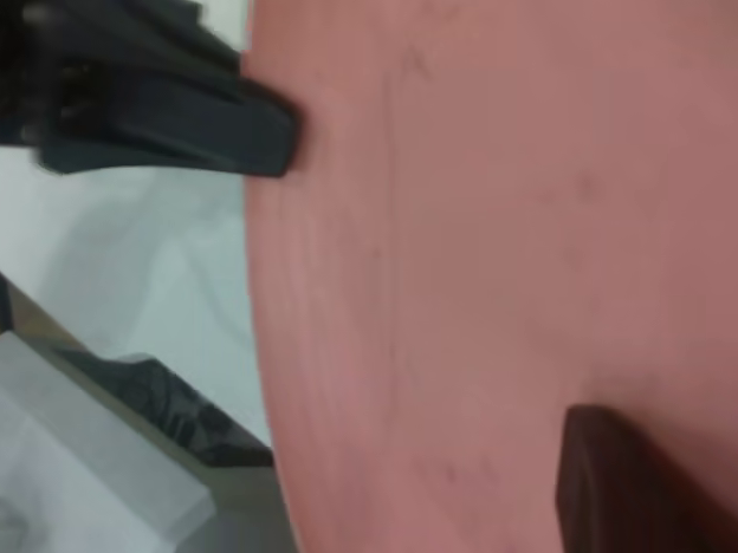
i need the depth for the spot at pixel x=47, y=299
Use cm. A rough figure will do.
56
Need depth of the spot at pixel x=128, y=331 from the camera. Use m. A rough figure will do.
0.49
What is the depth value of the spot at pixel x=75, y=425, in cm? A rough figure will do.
111
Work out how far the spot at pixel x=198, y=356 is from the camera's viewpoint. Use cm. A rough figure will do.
44
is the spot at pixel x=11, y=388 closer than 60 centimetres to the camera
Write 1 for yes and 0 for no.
0
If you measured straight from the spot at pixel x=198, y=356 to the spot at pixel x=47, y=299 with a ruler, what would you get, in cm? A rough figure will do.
19
